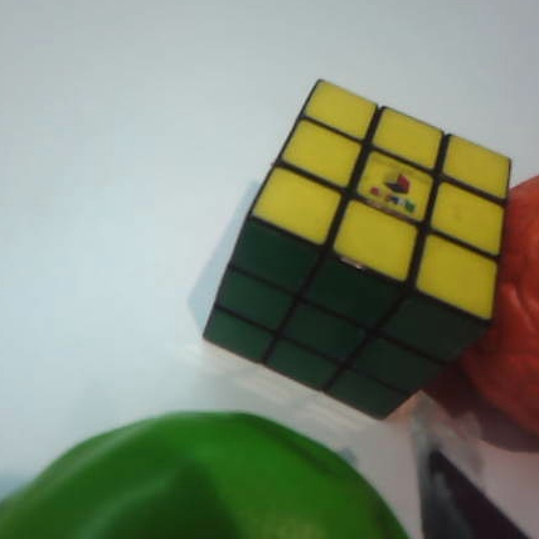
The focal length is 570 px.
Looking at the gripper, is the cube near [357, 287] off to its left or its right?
Right, I think.
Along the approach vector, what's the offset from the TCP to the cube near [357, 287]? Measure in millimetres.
Around 39 millimetres to go.
